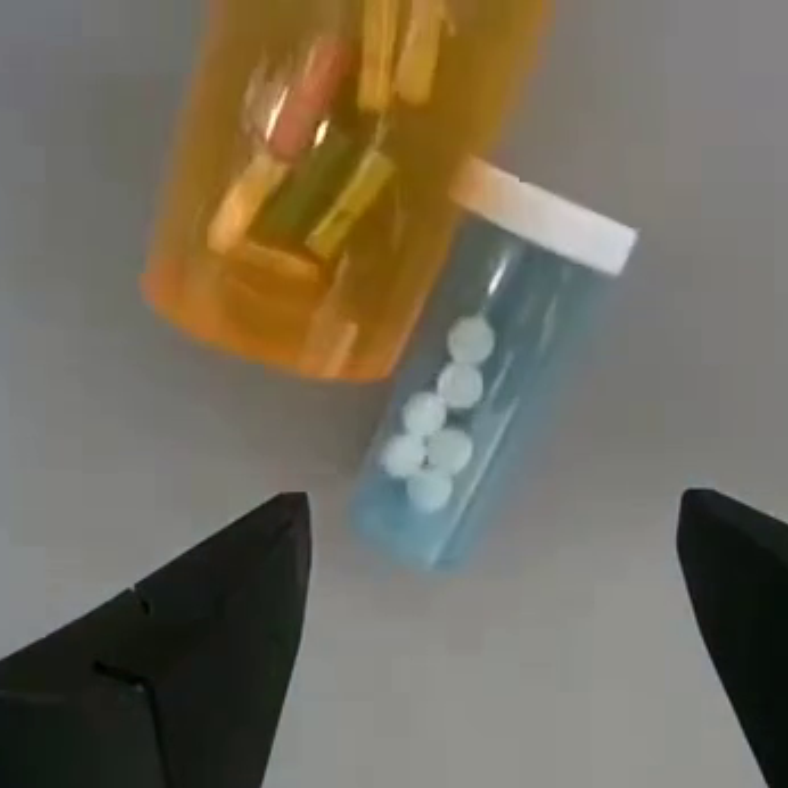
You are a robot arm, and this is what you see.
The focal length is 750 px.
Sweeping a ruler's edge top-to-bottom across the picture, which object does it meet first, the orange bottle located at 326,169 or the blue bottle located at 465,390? the orange bottle
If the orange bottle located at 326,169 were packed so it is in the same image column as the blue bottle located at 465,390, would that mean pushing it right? yes
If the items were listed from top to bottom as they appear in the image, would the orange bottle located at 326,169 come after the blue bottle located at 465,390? no
